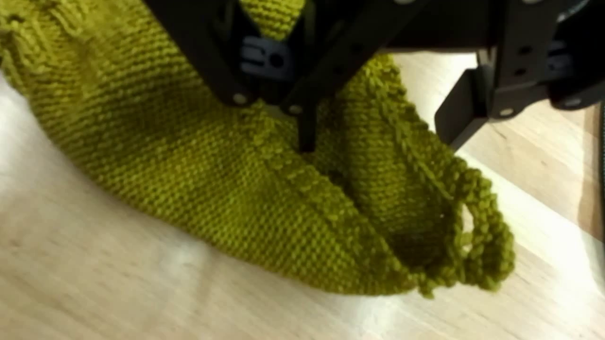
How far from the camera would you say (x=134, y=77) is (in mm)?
138

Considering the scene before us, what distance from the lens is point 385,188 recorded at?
0.502ft

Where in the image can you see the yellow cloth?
(212, 189)
